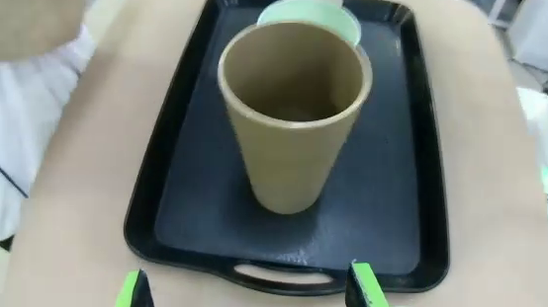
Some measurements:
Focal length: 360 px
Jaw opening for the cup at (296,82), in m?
0.08
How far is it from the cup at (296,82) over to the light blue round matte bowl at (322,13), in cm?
18
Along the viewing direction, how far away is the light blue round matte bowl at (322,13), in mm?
392
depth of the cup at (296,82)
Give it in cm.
26
